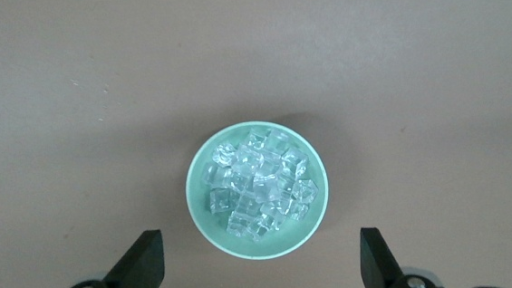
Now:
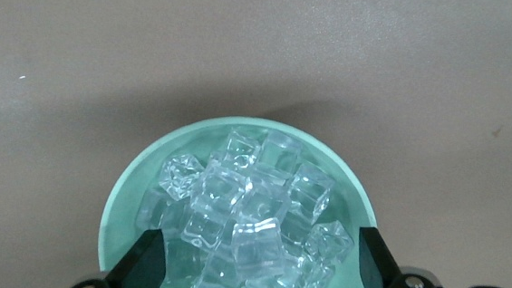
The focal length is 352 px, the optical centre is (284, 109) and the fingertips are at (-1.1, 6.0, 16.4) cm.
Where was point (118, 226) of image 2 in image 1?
[195, 182]
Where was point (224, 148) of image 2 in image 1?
[247, 139]
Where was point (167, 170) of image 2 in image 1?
[217, 151]
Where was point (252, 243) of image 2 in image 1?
[263, 189]
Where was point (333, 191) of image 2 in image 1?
[307, 163]
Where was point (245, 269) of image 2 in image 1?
[259, 203]
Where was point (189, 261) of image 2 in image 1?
[229, 201]
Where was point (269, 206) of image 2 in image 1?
[272, 169]
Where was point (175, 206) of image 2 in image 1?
[222, 170]
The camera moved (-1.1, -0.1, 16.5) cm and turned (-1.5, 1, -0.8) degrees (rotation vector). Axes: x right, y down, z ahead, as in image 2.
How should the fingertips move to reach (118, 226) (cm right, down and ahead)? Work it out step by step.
Same point in image 1: (195, 182)
Lens distortion: small
With the camera's turn undone = (195, 182) rotated by (1.5, -1, 0.8) degrees = (188, 171)
Shift in x = 188 - 118 = 70 px
Pixels from centre = 188 - 284 = -96 px
Depth = (focal length * move right - pixels from centre * move ahead) / shift = (352 * (-1.1) - (-96) * 16.5) / 70 = (-387.2 - (-1584)) / 70 = 1196.8 / 70 = 17.1 cm
Right of the camera = (x - centre x) * depth / focal length = (118 - 284) * 17.1 / 352 = -8.1 cm
Down from the camera = (y - centre y) * depth / focal length = (226 - 109) * 17.1 / 352 = 5.7 cm
Offset = (right, down, depth) - fingertips = (-8.1, 5.7, 17.1) - (-1.1, 6.0, 16.4) = (-7.0, -0.3, 0.7) cm
If I closed now, would that point be between the fingertips? no
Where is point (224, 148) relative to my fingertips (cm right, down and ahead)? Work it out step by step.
Same point in image 1: (247, 139)
Lens distortion: small
With the camera's turn undone = (247, 139) rotated by (1.5, -1, 0.8) degrees = (241, 129)
Shift in y = 129 - 148 = -19 px
Pixels from centre = 129 - 109 = 20 px
Depth = (focal length * move down - pixels from centre * move ahead) / shift = (352 * (-0.1) - 20 * 16.5) / (-19) = (-35.2 - 330) / (-19) = -365.2 / (-19) = 19.2 cm
Right of the camera = (x - centre x) * depth / focal length = (224 - 284) * 19.2 / 352 = -3.3 cm
Down from the camera = (y - centre y) * depth / focal length = (148 - 109) * 19.2 / 352 = 2.1 cm
Offset = (right, down, depth) - fingertips = (-3.3, 2.1, 19.2) - (-1.1, 6.0, 16.4) = (-2.2, -3.9, 2.8) cm
If I closed now, would that point be between the fingertips? no
